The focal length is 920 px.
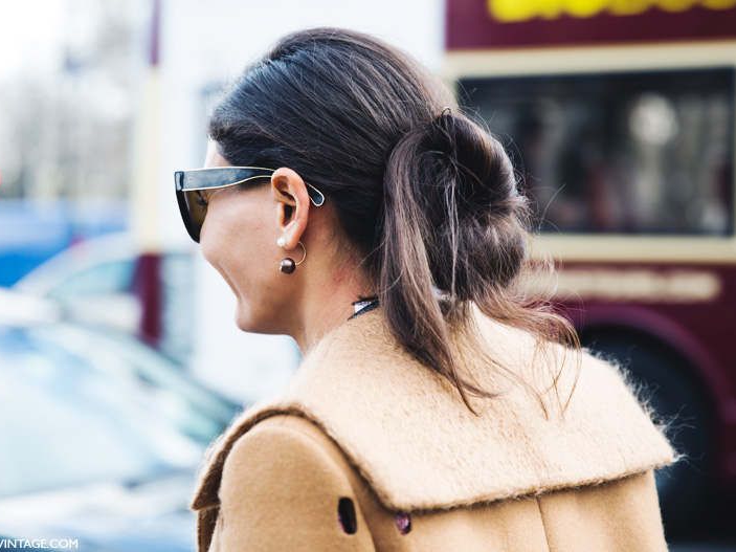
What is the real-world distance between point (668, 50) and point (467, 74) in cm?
119

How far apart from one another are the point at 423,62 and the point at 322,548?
2.53 feet

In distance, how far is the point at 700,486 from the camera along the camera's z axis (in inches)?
210

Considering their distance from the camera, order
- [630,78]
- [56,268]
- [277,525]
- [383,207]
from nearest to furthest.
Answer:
[277,525], [383,207], [630,78], [56,268]

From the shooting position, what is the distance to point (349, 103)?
1.29 meters

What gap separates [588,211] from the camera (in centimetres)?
569

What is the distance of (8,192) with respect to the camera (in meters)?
28.5

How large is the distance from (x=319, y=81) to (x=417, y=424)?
508mm

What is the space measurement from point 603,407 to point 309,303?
46 centimetres

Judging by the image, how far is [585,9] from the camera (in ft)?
18.2

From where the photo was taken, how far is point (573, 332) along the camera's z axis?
4.63 feet

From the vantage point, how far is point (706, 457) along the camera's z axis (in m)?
5.32

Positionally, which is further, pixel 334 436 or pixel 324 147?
pixel 324 147

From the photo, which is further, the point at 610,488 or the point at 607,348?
the point at 607,348

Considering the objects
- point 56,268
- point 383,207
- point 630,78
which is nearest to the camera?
point 383,207

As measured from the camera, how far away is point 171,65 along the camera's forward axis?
669 cm

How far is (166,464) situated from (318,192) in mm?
1971

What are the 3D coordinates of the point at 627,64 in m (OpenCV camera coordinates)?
(1.54, -1.26, 5.50)

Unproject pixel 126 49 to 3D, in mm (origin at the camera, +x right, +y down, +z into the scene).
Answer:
(-7634, -7138, 28964)

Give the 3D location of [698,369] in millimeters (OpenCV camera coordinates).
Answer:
(1894, 534, 5312)

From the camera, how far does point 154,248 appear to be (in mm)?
6716

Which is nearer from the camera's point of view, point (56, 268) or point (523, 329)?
point (523, 329)

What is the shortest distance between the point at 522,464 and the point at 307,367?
305mm
